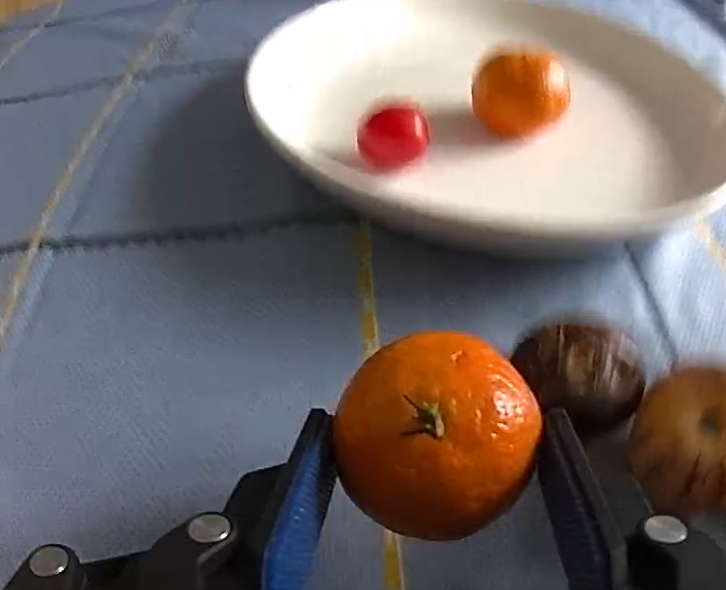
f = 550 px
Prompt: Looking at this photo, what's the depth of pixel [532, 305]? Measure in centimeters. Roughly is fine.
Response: The z-distance from the camera to pixel [532, 305] is 20 centimeters.

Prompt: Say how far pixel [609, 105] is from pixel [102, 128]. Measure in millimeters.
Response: From pixel [609, 105] to pixel [102, 128] it is 298 millimeters.

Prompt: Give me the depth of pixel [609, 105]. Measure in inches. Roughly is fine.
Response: The range from the camera to pixel [609, 105] is 11 inches.

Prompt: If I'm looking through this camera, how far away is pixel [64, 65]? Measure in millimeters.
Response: The camera is separated from pixel [64, 65] by 367 millimeters.

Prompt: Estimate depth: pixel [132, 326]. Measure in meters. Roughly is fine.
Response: The range from the camera to pixel [132, 326] is 0.20 meters.

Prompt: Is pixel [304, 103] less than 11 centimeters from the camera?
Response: nope

